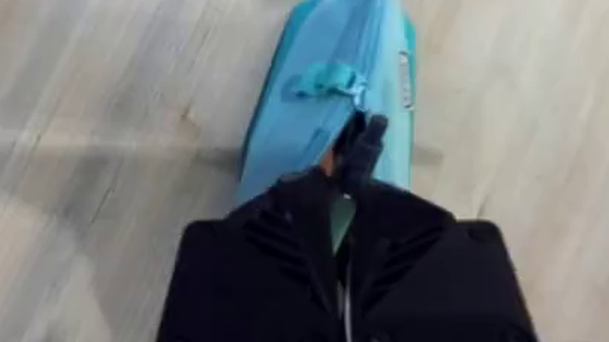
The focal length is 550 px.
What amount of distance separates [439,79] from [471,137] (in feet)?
0.16

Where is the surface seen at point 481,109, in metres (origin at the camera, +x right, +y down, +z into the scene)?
(0.124, -0.043, 0.377)

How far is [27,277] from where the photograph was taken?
31.1cm

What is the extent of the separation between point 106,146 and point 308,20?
13.3 cm

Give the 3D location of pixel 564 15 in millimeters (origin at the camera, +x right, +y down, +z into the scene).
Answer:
(191, -114, 389)

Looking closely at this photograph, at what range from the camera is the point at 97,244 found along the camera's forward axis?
1.047 ft

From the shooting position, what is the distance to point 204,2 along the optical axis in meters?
0.32

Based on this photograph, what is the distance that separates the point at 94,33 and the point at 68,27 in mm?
13

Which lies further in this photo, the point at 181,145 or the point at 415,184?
the point at 415,184

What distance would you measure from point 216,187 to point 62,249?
0.293 ft

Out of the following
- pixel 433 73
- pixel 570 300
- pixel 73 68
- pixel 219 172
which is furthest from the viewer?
pixel 570 300

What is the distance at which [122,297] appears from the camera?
326 mm

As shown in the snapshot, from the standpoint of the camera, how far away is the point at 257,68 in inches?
13.12

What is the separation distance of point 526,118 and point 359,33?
17.8cm

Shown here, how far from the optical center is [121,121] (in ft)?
1.04

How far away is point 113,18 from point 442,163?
8.83 inches

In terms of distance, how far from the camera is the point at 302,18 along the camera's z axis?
31.9 cm

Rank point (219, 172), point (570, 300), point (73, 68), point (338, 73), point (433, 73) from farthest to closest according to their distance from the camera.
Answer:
point (570, 300), point (433, 73), point (219, 172), point (73, 68), point (338, 73)

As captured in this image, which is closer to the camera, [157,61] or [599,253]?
[157,61]

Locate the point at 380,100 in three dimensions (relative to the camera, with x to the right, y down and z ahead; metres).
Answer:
(0.037, -0.034, 0.261)

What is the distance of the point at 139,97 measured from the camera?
317 millimetres

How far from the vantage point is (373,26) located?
0.894 feet

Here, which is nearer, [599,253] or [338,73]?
[338,73]
